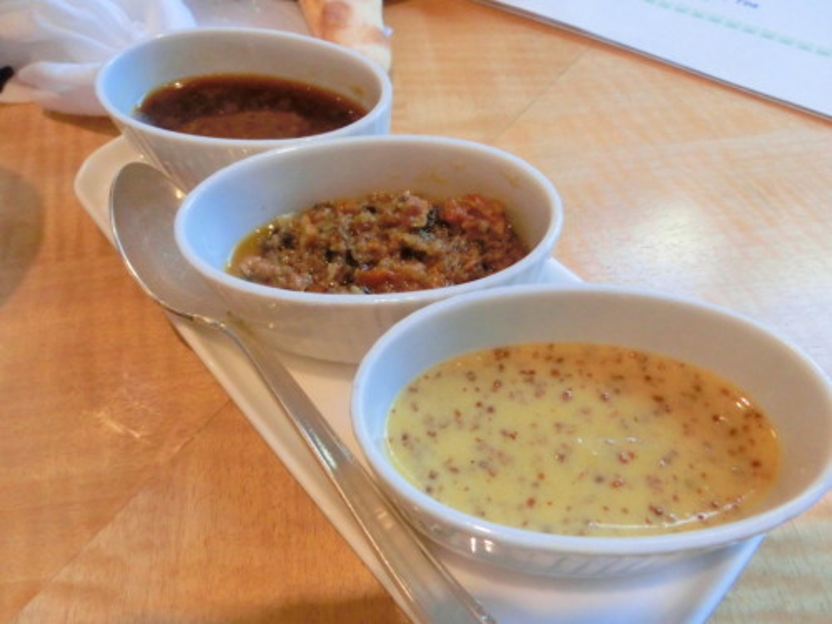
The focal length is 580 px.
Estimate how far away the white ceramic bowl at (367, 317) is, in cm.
18.8
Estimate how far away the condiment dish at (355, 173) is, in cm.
18.8
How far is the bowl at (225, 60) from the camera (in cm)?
22.8
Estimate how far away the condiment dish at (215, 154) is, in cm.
22.8
